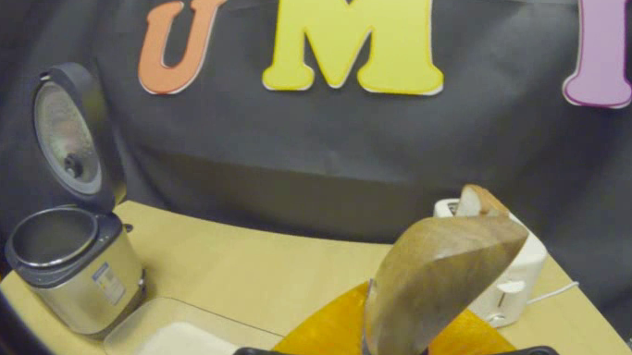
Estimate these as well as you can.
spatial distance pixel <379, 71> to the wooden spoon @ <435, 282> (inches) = 18.6
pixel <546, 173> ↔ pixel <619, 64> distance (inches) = 10.5
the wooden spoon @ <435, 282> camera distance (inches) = 2.8
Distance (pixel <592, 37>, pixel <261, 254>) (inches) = 29.8
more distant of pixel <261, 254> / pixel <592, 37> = pixel <261, 254>
